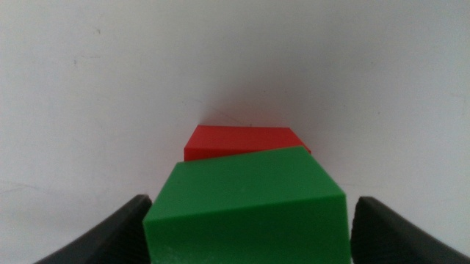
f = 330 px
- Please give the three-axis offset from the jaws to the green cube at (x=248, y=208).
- Left by 0.2 cm, up by 2.5 cm and back by 3.0 cm
